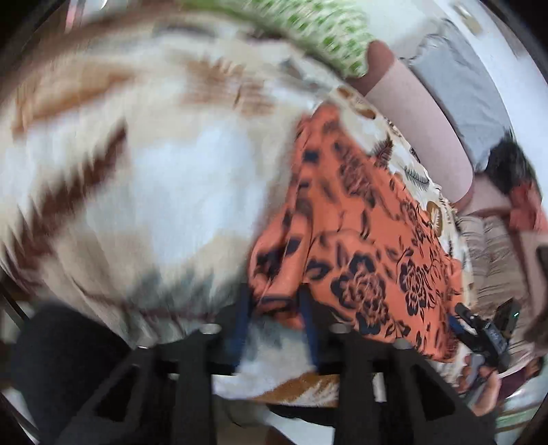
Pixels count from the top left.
the point at column 135, row 218 range from camera (centimetres)	11
the point at column 402, row 94 depth estimate (centimetres)	47
distance from the point at column 353, row 117 to the point at column 327, row 196 (centimetres)	31
3D dist the point at column 402, row 94 to the point at column 135, row 218 (centimetres)	77
camera depth of the point at column 353, row 117 (centimetres)	35
the point at column 402, row 187 depth (centimetres)	31
distance the point at column 402, row 187 to the point at column 251, row 373 (centimetres)	35
